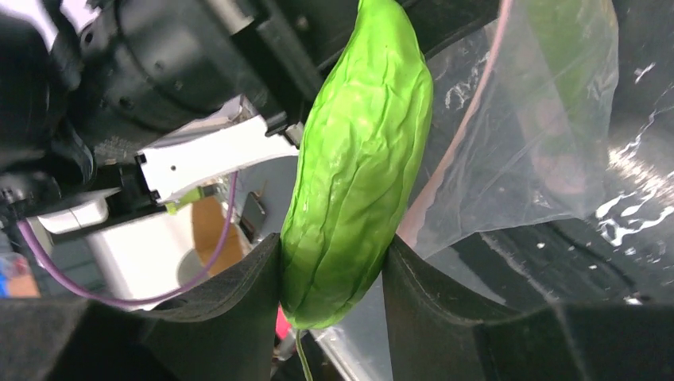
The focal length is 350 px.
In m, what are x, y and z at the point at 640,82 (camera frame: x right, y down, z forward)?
(0.266, -0.098, 0.299)

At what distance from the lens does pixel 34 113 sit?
0.403 ft

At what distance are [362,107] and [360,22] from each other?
2.9 cm

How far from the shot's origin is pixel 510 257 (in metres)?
0.426

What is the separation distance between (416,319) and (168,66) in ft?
0.406

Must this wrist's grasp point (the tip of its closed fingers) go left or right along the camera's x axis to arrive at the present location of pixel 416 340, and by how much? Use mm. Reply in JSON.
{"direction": "right", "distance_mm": 21}

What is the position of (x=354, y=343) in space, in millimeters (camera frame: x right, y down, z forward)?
(36, 311, 714)

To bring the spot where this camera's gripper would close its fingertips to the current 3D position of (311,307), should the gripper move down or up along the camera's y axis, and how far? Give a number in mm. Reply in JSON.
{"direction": "down", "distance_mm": 24}

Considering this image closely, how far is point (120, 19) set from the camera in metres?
0.129

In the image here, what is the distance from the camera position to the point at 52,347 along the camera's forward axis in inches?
1.25

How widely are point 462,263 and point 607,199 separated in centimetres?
19.0

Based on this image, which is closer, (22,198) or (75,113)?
(75,113)

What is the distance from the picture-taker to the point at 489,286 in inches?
18.00

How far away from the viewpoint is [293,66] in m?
0.129

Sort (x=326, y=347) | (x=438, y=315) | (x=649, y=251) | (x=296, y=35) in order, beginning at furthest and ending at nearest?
(x=326, y=347), (x=649, y=251), (x=296, y=35), (x=438, y=315)

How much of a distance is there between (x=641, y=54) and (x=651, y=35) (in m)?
0.015

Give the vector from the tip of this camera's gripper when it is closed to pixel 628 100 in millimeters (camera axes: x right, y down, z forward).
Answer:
(265, -104, 159)

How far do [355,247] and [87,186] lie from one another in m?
0.153

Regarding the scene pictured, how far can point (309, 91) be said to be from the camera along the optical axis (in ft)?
0.449

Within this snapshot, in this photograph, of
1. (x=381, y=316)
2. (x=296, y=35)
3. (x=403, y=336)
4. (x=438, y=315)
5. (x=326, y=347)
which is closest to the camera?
(x=438, y=315)

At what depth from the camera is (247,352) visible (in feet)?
0.275

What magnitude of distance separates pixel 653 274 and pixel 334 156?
1.280 feet

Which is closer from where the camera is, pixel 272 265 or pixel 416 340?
pixel 416 340

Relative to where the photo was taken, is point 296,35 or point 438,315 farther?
point 296,35

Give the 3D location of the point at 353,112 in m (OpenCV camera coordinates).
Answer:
(0.005, -0.025, 0.106)

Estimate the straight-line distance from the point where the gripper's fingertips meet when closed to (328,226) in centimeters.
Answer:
3.5

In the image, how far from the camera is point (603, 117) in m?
0.320
